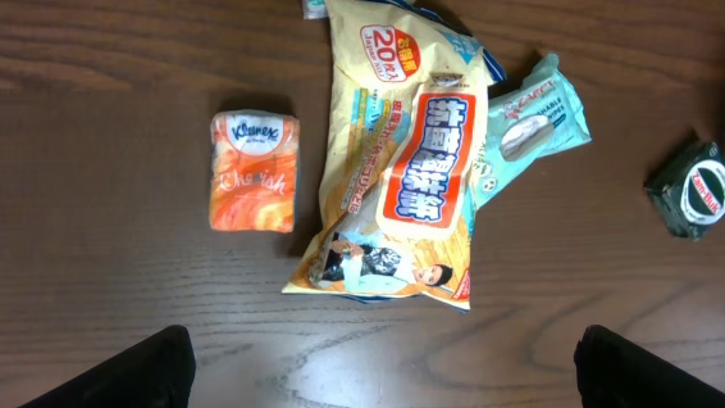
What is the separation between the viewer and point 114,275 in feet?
0.92

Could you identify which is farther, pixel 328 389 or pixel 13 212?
pixel 328 389

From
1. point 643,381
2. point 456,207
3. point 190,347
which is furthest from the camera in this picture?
point 456,207

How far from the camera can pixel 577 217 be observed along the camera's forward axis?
0.36 meters

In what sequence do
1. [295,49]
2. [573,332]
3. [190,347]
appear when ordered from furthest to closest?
[573,332]
[295,49]
[190,347]

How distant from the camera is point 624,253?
1.234 feet

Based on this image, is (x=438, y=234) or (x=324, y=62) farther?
(x=324, y=62)

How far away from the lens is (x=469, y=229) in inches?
11.01

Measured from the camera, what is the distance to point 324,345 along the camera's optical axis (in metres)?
0.32

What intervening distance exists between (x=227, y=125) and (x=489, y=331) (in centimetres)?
26.7

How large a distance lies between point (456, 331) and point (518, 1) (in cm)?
27.1

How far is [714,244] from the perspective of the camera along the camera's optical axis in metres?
0.40

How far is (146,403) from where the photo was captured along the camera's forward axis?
0.276 ft

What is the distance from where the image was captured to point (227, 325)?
302 mm

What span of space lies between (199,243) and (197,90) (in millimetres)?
102

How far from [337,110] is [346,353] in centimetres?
18.5

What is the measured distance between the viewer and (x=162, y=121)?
274 millimetres

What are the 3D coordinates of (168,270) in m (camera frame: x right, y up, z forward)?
(-0.131, -0.045, 0.287)

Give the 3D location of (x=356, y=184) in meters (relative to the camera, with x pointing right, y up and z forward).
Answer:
(-0.003, 0.013, 0.265)

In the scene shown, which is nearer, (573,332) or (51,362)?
(51,362)

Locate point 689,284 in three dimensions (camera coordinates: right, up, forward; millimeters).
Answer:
(330, -81, 399)

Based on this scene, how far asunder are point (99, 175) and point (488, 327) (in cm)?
31.4

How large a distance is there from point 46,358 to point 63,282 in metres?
0.05
